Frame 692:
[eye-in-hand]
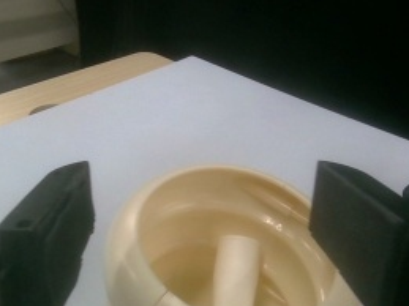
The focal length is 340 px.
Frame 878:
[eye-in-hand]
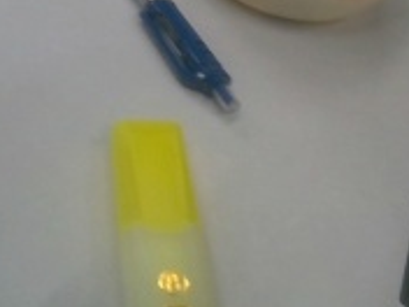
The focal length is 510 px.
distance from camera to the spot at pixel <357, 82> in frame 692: 31.6 inches.
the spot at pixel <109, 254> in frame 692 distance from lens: 5.0 inches.
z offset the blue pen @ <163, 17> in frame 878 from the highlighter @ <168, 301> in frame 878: 2.7 inches.
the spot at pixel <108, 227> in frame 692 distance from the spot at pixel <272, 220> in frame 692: 5.1 inches.
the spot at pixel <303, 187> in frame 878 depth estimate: 7.2 inches.
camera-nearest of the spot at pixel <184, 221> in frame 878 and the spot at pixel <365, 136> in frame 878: The spot at pixel <184, 221> in frame 878.
